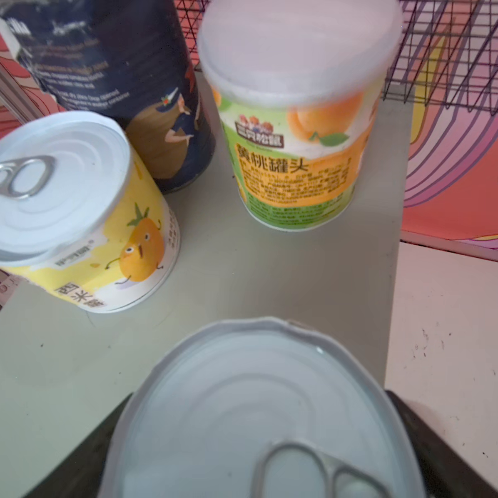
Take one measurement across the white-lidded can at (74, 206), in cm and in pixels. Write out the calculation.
Real span ≈ 7.4 cm
Opposite edges: (38, 285), (115, 122)
Apparent span = √((115 − 38)² + (285 − 122)²) = 180 px
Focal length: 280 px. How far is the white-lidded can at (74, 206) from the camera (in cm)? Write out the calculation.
Distance from the camera = focal length × real span / apparent span = 280 × 7.4 / 180 = 11.5 cm
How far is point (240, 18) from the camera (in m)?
0.106
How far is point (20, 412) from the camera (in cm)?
13.8
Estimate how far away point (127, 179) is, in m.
0.116
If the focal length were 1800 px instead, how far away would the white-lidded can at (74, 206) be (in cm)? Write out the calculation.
Distance from the camera = focal length × real span / apparent span = 1800 × 7.4 / 180 = 74.0 cm
